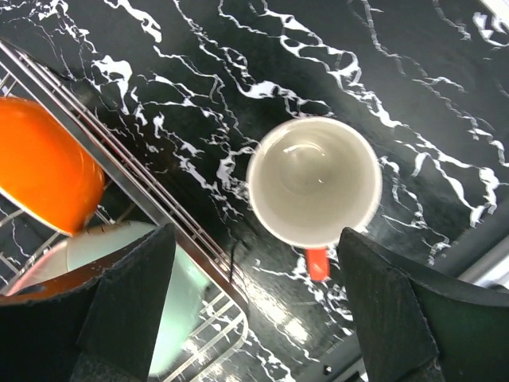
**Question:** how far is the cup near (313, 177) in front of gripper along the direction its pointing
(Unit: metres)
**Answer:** 0.116

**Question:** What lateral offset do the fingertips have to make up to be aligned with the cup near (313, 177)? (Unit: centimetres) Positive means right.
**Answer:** 5.4

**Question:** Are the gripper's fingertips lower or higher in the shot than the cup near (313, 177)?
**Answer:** lower

